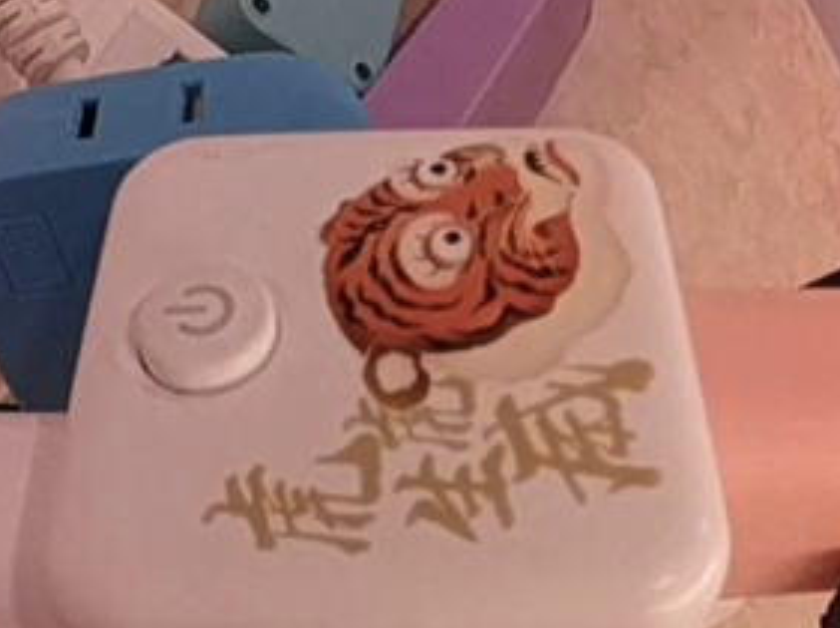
For the round power button to get to the purple block near <485, 58>, it must be dragged across the image to the right.
In terms of distance from the viewer, the purple block near <485, 58> is, compared with the round power button, farther.
Toward the round power button, the purple block near <485, 58> must move in the image in this vertical direction: down.
